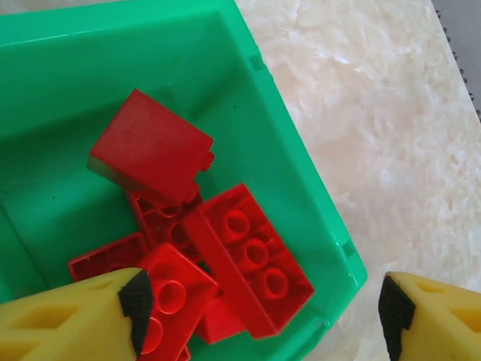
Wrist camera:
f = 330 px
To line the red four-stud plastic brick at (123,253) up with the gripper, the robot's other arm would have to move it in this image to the right.
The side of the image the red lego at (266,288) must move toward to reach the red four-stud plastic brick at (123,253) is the left.
